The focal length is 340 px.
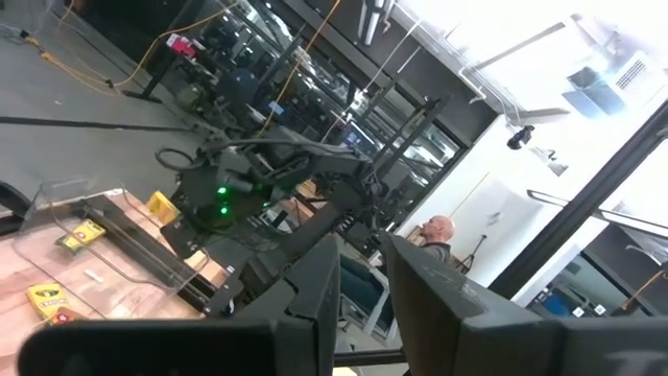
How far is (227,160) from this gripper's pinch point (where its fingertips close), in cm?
35.2

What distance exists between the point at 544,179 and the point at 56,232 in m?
4.98

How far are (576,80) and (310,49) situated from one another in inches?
116.17

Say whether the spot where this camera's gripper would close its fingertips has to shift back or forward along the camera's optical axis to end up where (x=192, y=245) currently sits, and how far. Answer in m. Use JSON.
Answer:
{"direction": "forward", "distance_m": 0.350}

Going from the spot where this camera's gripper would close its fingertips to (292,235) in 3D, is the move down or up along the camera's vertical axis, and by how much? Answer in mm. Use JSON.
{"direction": "down", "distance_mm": 71}

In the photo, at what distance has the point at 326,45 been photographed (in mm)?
4327

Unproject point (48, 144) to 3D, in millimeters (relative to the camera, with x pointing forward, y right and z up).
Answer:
(2296, -1974, 320)

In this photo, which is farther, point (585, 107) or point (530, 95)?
point (530, 95)

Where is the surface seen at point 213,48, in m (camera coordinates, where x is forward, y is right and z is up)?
(4.295, -1.567, 1.821)

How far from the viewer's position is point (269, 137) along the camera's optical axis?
1.593 feet

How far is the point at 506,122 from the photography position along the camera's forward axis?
14.675 ft

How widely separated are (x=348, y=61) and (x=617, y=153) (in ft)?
13.40

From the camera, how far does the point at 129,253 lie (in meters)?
0.66

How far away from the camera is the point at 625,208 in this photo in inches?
121.52

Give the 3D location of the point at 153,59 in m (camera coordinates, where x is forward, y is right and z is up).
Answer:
(4.390, -2.385, 1.730)

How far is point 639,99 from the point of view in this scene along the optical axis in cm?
236.2

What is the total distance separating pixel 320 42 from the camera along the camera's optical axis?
432.3cm

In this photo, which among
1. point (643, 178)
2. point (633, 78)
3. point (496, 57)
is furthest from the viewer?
point (496, 57)

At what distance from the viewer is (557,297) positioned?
169.15 inches

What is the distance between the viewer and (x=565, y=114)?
3.58m

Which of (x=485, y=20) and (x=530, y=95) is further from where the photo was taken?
(x=530, y=95)

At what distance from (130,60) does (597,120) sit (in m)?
5.24

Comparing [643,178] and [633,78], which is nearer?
[633,78]

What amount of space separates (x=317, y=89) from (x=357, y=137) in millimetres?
1454

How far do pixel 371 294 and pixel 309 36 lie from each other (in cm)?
342.0

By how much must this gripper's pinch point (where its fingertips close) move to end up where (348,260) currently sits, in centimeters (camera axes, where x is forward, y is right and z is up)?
(226.5, 7.3, -46.7)

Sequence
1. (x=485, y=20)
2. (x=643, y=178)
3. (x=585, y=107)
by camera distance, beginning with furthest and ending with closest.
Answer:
(x=485, y=20), (x=643, y=178), (x=585, y=107)
